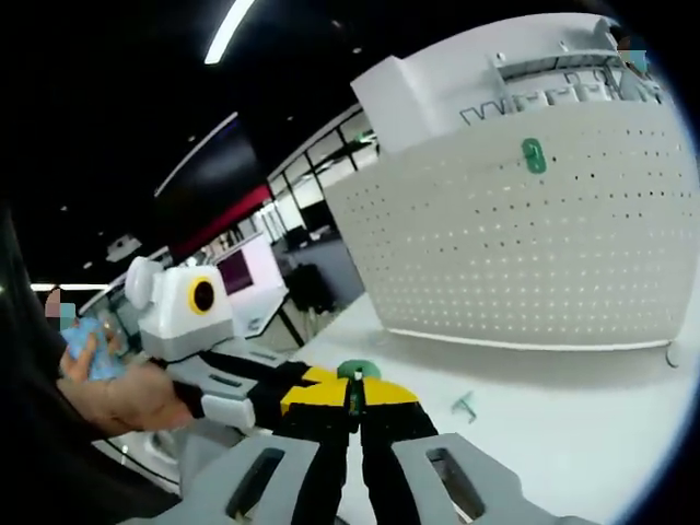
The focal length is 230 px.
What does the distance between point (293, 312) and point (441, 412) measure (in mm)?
2946

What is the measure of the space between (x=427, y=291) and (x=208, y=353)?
372 millimetres

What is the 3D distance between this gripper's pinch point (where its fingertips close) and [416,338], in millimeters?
400

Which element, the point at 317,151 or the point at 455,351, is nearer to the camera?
the point at 455,351

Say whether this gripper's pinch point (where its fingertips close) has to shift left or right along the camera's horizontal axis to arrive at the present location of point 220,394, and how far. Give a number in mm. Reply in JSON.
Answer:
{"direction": "left", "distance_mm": 86}

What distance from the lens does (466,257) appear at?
332mm

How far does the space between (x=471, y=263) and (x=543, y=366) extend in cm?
22.2

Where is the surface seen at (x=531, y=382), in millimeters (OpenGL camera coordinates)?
(277, -174, -253)

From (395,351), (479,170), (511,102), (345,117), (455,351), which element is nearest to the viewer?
(479,170)

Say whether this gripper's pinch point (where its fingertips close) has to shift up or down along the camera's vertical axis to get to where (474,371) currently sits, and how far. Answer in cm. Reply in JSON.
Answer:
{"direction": "down", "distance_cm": 12.0}

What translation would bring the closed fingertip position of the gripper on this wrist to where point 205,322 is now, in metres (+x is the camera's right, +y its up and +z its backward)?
(-0.119, 0.018, -0.012)

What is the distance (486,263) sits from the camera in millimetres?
312

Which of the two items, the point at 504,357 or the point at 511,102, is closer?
the point at 504,357

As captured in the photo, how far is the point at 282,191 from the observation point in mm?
5150

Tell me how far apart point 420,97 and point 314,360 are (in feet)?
9.014

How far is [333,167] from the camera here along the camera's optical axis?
161.89 inches

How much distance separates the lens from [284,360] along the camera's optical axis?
0.158 meters

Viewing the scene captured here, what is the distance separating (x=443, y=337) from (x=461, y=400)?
165 mm

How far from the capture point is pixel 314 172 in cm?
441.7

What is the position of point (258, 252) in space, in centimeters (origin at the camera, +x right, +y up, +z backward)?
(-36.3, 7.1, -83.0)

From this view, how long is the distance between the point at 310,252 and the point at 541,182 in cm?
259.0

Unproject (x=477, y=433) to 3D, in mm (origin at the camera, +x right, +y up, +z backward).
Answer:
(172, -228, -231)

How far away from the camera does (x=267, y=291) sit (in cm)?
83.9

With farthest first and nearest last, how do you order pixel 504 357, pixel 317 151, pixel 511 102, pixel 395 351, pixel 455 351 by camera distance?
pixel 317 151 → pixel 511 102 → pixel 395 351 → pixel 455 351 → pixel 504 357

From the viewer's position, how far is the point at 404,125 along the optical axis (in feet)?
7.362

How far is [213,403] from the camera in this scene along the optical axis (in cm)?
9.5

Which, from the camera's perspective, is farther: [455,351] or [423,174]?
[455,351]
